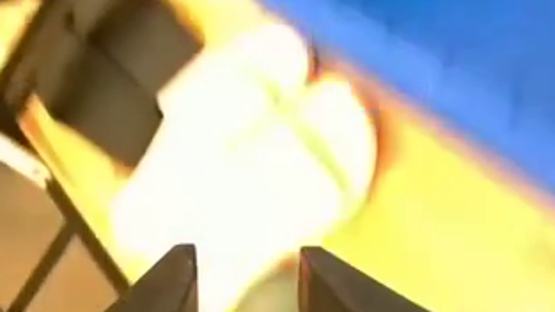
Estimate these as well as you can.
Input: The spot at pixel (6, 132) closer than 50 centimeters to the lens? True or false?
Output: false
Input: The spot at pixel (130, 9) closer than 40 centimeters to the lens? True or false?
Output: false
Input: The spot at pixel (82, 73) closer than 50 centimeters to the lens? True or false?
Output: false
Input: The spot at pixel (36, 243) closer than 80 centimeters to the lens? True or false?
Output: false
